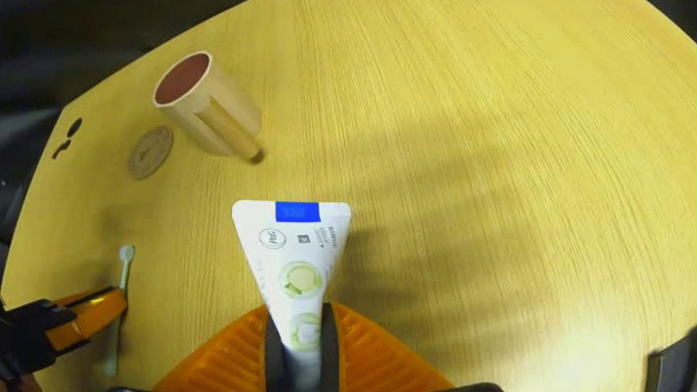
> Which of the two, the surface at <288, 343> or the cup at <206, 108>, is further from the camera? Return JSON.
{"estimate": "cup at <206, 108>"}
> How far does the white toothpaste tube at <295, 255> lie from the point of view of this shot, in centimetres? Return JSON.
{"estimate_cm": 13.6}
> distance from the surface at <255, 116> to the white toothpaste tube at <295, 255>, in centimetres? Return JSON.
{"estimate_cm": 26.0}
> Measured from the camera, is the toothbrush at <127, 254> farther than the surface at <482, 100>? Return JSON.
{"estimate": true}
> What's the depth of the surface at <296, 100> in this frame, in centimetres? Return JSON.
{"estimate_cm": 35.9}
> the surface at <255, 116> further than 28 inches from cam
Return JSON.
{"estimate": false}
